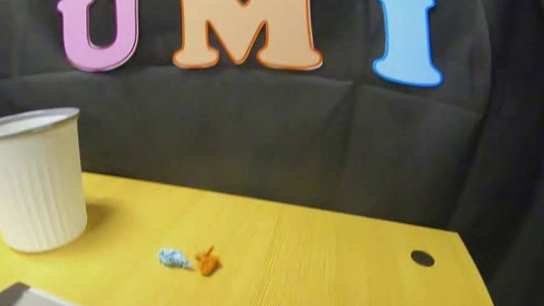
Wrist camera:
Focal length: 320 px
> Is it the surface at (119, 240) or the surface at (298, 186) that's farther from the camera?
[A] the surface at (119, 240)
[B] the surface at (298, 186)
B
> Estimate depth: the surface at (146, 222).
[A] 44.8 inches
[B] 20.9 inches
B
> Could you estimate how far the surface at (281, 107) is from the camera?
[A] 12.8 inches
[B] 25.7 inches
B
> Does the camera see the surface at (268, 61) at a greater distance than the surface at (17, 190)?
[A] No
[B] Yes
B
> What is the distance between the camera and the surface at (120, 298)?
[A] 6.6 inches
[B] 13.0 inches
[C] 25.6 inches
B
